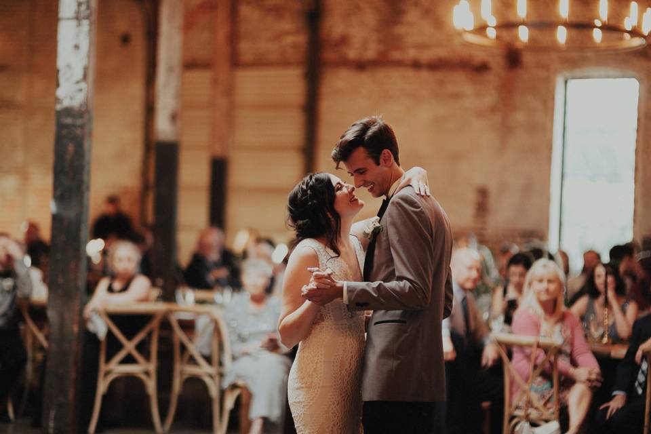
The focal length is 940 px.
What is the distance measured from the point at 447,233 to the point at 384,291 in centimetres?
38

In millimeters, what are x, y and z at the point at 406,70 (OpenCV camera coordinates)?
(1042, -1879, 12148)

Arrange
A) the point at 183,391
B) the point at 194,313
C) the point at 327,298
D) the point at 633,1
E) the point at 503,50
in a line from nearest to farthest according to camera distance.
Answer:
the point at 327,298
the point at 633,1
the point at 194,313
the point at 183,391
the point at 503,50

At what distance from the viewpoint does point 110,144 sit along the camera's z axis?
13.4 meters

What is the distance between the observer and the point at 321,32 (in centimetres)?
1254

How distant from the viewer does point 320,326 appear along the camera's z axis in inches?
126

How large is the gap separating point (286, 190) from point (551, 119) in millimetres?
3555

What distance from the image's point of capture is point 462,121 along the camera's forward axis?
39.1ft

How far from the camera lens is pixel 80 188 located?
18.8 ft

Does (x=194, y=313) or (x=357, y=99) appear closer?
(x=194, y=313)

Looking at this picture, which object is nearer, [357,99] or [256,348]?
[256,348]

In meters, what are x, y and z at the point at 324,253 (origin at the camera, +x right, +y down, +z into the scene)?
(0.00, 0.12, 3.20)

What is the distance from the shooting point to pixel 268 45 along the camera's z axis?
12719 millimetres

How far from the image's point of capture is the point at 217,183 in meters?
12.2

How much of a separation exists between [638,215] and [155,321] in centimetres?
698

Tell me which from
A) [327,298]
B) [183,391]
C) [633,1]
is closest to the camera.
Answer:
[327,298]

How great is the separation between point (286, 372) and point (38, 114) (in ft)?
29.4

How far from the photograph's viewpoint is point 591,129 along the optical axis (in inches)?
455

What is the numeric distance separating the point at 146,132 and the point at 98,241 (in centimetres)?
256

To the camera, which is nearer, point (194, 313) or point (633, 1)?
point (633, 1)

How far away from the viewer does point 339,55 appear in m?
12.4

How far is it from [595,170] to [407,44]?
2.86 metres

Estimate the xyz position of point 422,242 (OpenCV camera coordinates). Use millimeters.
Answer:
(304, 79, 2953)
